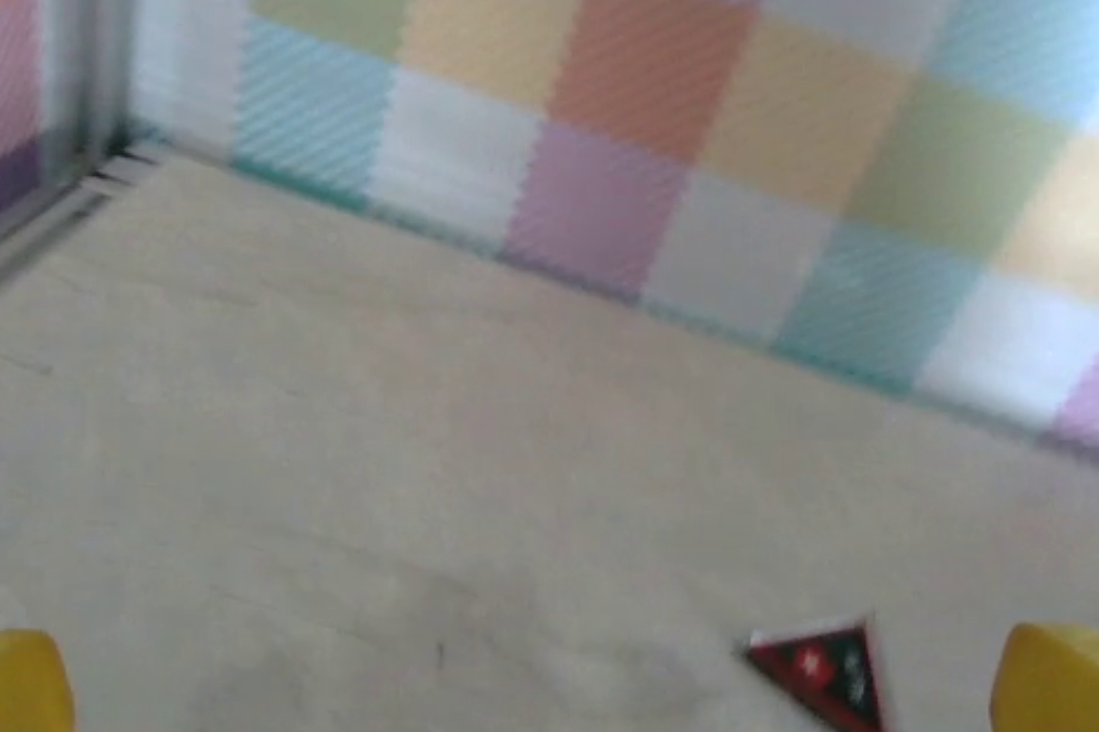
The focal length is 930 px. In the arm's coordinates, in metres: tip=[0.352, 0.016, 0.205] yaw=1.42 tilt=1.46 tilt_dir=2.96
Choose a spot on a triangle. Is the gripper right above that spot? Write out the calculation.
Triangle: pixel (824, 667)
Going straight down, the gripper lands: below the picture
Offset right in the picture: about 0.171 m
Offset up in the picture: about 0.165 m
Picture right, in the arm's axes = (cos(yaw), sin(yaw)) = (cos(1.42), sin(1.42)) = (0.150, 0.989)
Picture up, in the arm's axes = (-sin(yaw), cos(yaw)) = (-0.989, 0.150)
Move = offset right * picture right + offset up * picture up = 0.171 * (0.150, 0.989) + 0.165 * (-0.989, 0.150) = (-0.138, 0.194) m
Target = tip + move = (0.352, 0.016) + (-0.138, 0.194) = (0.214, 0.210) m
Length of the move = sqrt((-0.138)^2 + 0.194^2) = 0.238 m
Lined up (within 0.02 m)? 0.238 >= 0.02, so no
